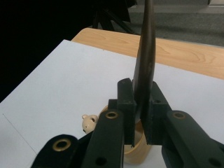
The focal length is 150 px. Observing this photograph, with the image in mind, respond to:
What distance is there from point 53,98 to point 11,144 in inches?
5.34

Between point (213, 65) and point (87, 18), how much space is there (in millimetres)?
1336

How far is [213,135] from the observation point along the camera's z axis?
222 millimetres

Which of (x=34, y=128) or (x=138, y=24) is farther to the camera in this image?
(x=138, y=24)

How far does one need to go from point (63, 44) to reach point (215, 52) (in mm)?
463

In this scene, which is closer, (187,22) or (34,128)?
(34,128)

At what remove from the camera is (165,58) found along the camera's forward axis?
1.205ft

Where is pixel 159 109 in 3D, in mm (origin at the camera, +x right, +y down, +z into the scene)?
(24, 13, 75)

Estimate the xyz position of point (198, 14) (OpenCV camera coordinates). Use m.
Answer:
(0.772, -0.623, 1.303)

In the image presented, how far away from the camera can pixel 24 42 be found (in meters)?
1.028

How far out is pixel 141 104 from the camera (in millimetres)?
84

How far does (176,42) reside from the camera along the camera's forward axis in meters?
0.385

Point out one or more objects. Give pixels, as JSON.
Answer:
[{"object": "dark spatula", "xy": [145, 59]}]

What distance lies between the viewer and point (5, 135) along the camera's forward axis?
388 mm

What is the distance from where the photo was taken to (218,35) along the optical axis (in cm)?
109.6

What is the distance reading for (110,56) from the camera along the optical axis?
0.414m

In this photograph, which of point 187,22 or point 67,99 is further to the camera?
point 187,22

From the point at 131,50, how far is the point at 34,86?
0.303m
